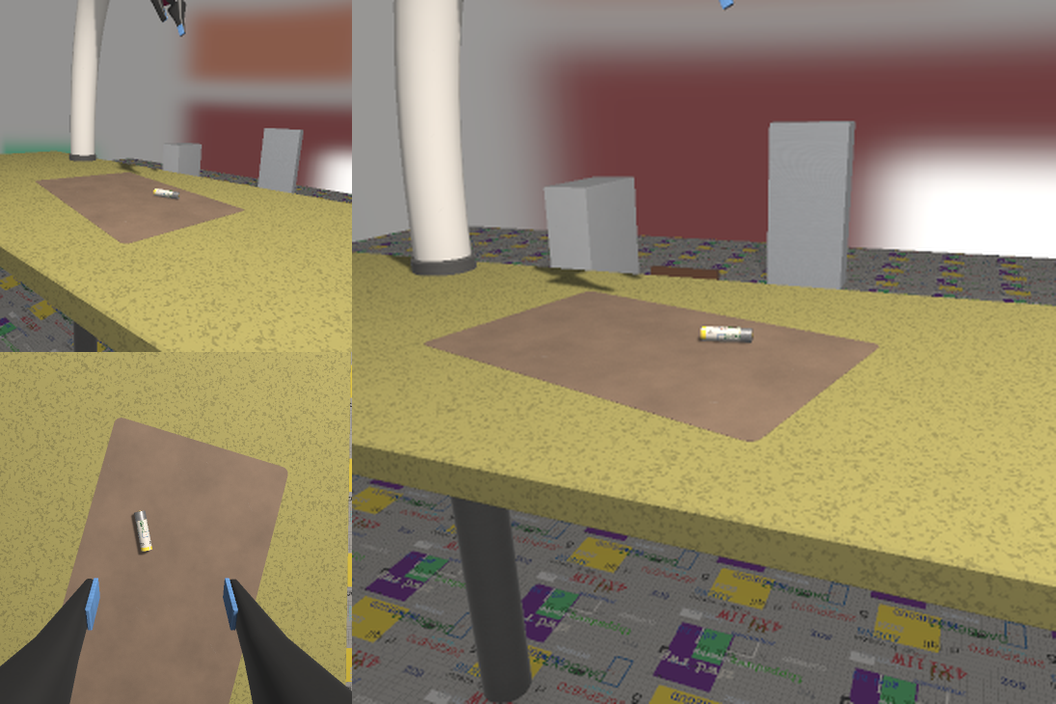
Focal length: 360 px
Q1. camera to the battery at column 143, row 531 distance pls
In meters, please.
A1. 0.443 meters

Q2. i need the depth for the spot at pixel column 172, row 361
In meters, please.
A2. 0.456 meters

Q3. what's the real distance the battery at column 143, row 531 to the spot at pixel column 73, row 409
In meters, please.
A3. 0.177 meters

